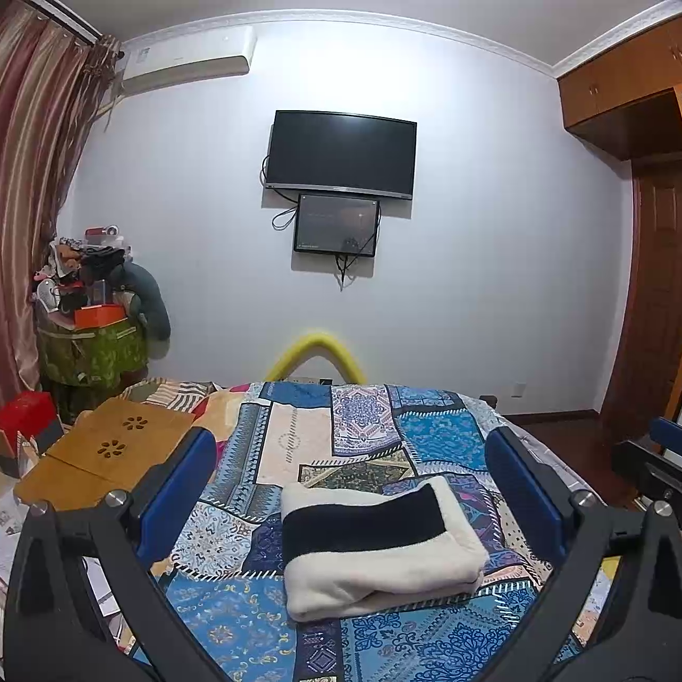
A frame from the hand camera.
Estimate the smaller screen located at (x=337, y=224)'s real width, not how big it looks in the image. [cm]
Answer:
Something like 38.3 centimetres.
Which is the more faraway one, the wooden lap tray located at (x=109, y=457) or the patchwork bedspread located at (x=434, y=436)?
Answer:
The patchwork bedspread is further.
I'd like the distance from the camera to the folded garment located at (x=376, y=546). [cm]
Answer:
I'd say 30.7 centimetres.
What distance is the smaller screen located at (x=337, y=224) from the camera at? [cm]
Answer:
About 147.7 centimetres.
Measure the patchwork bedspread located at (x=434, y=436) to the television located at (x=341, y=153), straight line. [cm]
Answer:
It comes to 132.9 centimetres.
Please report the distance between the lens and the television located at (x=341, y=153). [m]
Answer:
About 1.394 metres from the camera.
